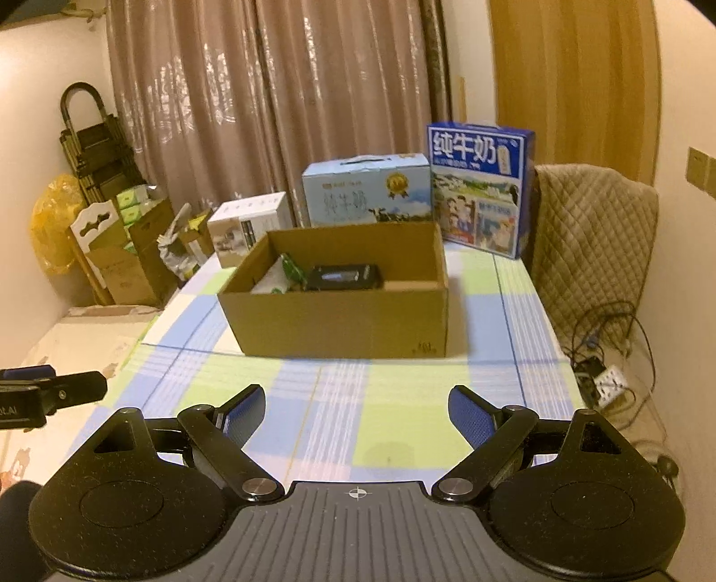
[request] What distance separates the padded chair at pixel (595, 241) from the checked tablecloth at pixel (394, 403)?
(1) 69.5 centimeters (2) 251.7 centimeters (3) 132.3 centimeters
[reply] 1
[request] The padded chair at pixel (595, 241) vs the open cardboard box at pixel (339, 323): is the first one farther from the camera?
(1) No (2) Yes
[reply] 2
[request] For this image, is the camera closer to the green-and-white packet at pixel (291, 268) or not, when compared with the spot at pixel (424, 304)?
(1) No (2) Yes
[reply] 1
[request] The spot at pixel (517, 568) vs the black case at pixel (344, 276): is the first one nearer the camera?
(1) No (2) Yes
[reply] 2
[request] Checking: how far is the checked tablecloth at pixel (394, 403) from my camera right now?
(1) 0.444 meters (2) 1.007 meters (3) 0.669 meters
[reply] 1
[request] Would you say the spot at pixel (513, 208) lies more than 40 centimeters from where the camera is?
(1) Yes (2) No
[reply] 1
